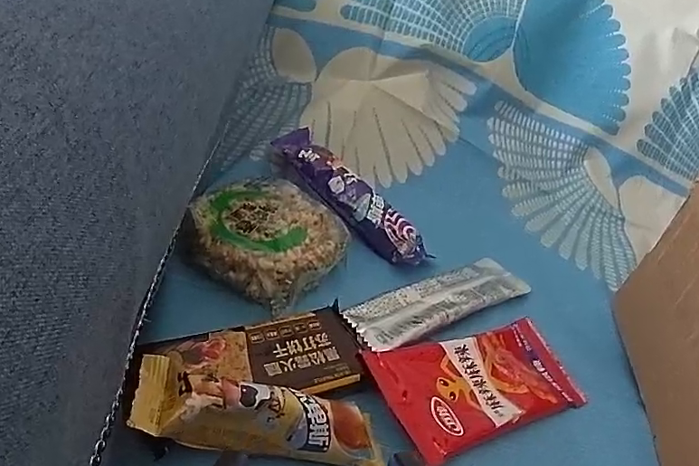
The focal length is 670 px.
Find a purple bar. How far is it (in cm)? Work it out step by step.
Position in the image: (352, 194)
Endpoints: (279, 137), (421, 264)
Size in the image = sqrt((421 - 279)**2 + (264 - 137)**2) = 191 px
Real size ~ 12.1 cm
Depth = focal length * real size / size in the image = 670 * 12.1 / 191 = 42.4 cm
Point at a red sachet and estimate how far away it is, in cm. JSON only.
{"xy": [474, 394], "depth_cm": 33.0}
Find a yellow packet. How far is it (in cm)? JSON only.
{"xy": [252, 416], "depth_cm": 25.1}
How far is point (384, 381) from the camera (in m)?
0.309
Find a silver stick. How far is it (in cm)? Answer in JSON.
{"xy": [438, 303], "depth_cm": 38.0}
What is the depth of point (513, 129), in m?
0.534
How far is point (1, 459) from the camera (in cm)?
11.3
